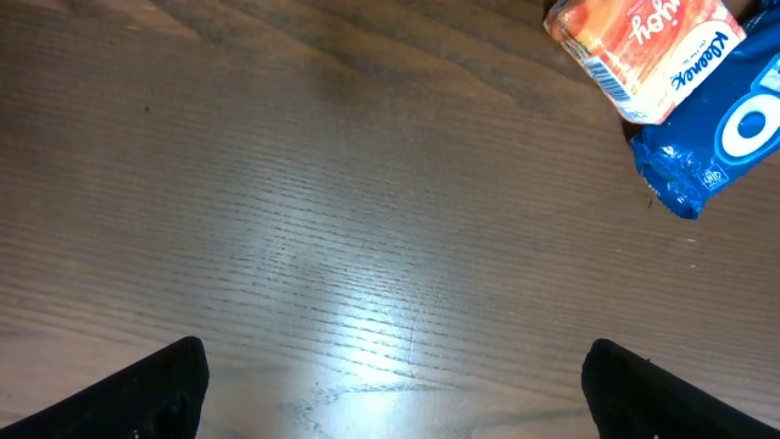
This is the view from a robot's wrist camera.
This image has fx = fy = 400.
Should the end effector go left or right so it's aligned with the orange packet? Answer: right
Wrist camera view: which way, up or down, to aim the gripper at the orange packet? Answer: up
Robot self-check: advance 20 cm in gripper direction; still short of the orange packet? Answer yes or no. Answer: no
